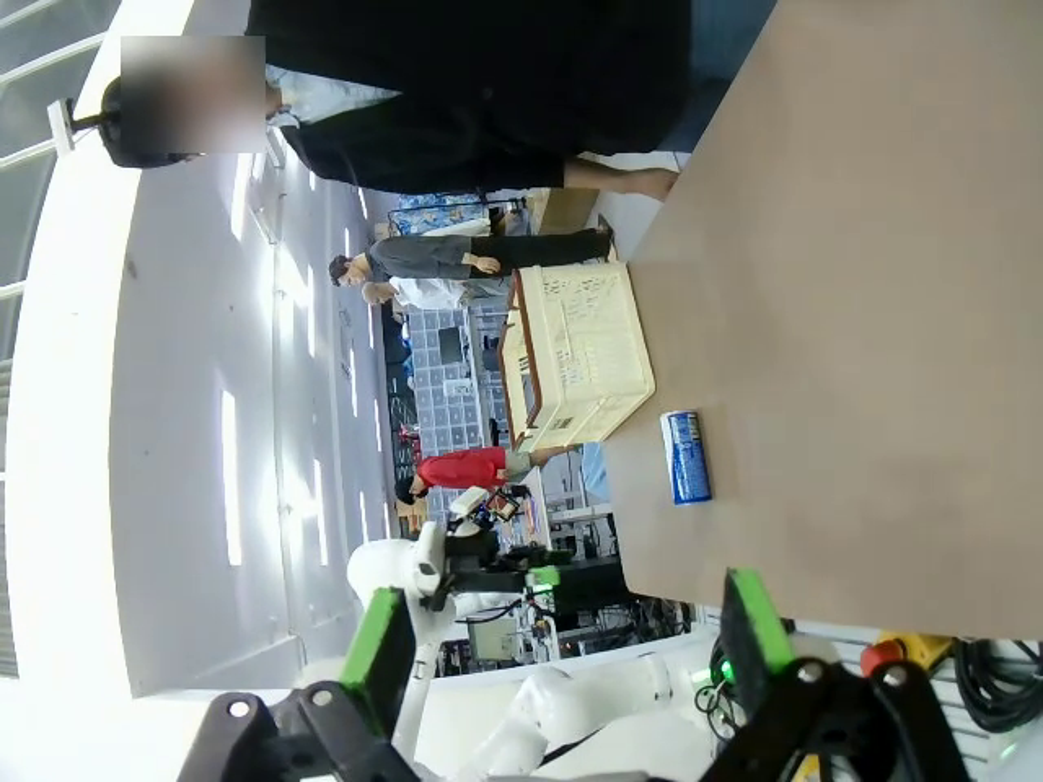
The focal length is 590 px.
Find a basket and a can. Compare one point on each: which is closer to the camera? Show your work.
Basket: pixel (574, 354), depth: about 93.9 cm
Can: pixel (682, 432), depth: about 80.6 cm
Comparison: 80.6 < 93.9
Closer: can
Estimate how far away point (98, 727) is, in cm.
155.4
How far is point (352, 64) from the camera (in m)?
0.695
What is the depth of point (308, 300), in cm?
509.5
